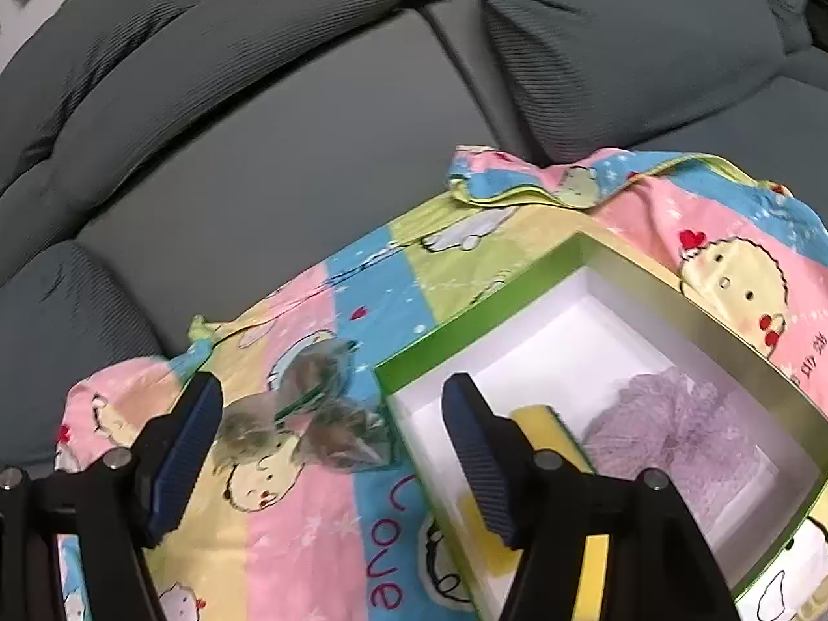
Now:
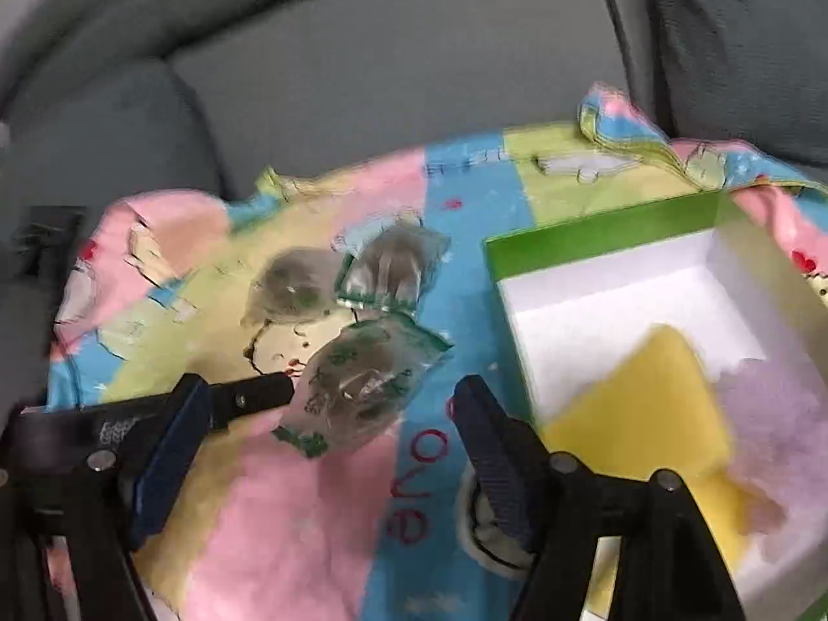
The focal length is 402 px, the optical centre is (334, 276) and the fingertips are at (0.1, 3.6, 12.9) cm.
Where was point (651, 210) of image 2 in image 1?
[526, 273]
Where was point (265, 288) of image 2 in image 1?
[222, 442]
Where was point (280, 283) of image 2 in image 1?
[232, 435]
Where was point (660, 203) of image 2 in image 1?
[531, 264]
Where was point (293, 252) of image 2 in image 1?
[235, 406]
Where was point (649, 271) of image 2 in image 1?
[539, 323]
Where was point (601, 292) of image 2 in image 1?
[500, 358]
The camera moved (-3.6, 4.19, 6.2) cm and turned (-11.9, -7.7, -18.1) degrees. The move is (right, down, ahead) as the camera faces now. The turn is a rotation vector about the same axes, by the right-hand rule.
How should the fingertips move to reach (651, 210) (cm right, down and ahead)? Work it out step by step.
Same point in image 1: (526, 273)
Lens distortion: too large to triangulate
Depth ≈ 20.2 cm
Right of the camera ≈ 21.1 cm
Down from the camera ≈ -4.4 cm
From the fingertips = (right, down, depth) − fingertips = (21.1, -4.4, 20.2) − (0.1, 3.6, 12.9) = (21.0, -8.0, 7.3) cm
Between the fingers? no
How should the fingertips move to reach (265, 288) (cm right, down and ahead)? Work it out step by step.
Same point in image 1: (222, 442)
Lens distortion: too large to triangulate
Depth ≈ 35.0 cm
Right of the camera = (x − centre x) × depth ÷ focal length = (265 − 334) × 35.0 ÷ 402 = -6.0 cm
Down from the camera = (y − centre y) × depth ÷ focal length = (288 − 276) × 35.0 ÷ 402 = 1.0 cm
From the fingertips = (right, down, depth) − fingertips = (-6.0, 1.0, 35.0) − (0.1, 3.6, 12.9) = (-6.1, -2.6, 22.1) cm
Between the fingers? no
